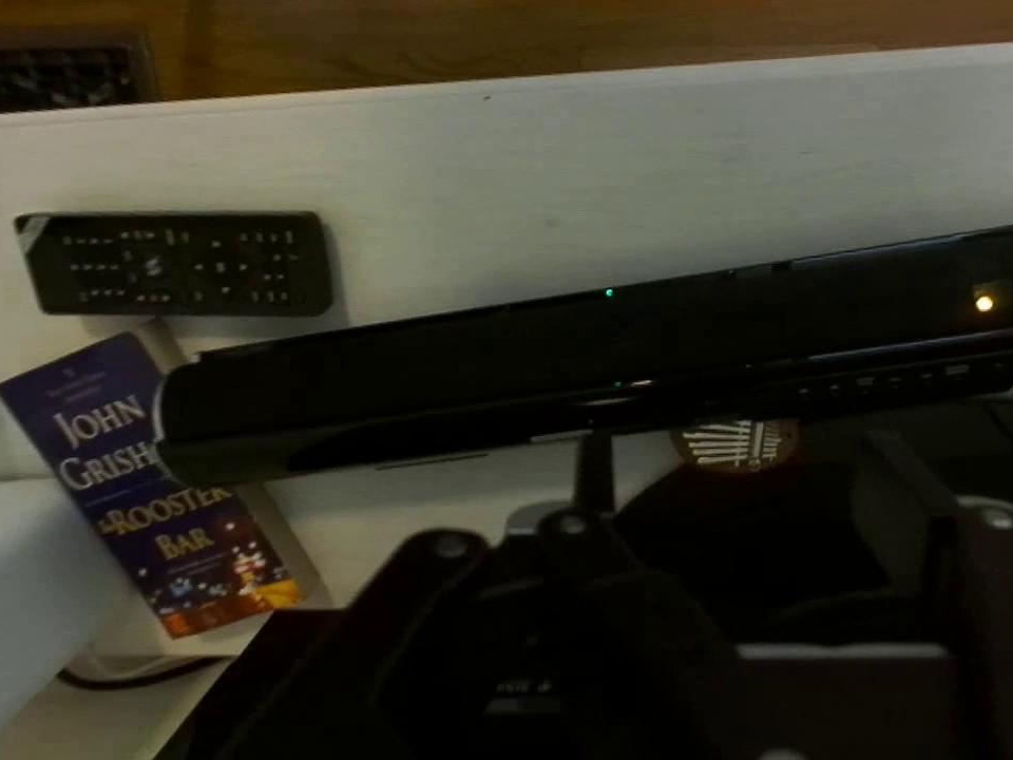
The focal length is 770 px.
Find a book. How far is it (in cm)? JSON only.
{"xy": [140, 475], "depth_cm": 46.0}
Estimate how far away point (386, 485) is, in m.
0.484
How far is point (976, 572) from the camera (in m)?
0.103
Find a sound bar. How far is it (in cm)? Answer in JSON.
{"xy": [446, 369], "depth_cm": 37.6}
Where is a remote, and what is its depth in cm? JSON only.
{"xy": [176, 265], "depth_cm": 41.4}
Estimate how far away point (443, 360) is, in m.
0.380
